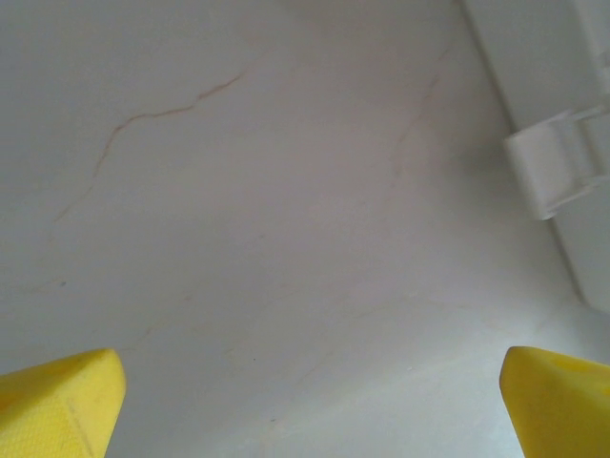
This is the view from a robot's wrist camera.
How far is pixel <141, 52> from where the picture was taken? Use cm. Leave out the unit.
19.0
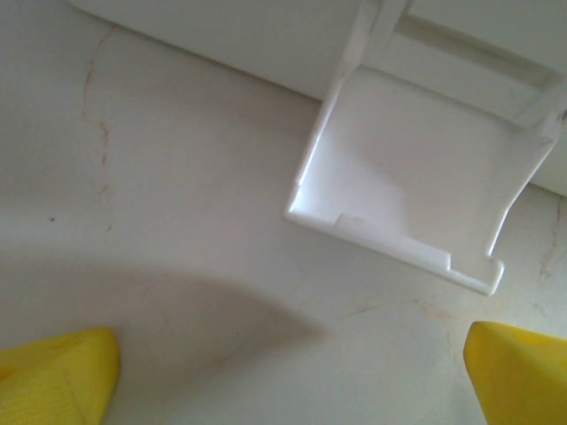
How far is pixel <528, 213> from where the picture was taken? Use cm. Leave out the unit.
11.7
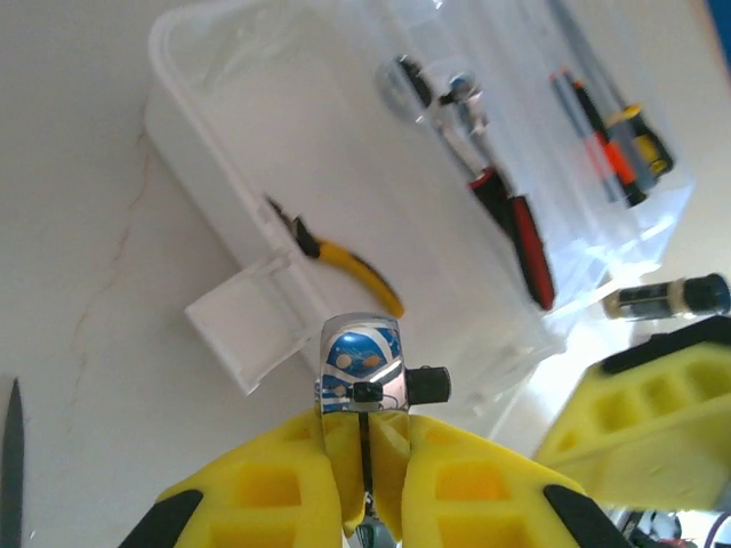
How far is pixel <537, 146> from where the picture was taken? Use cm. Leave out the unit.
29.1
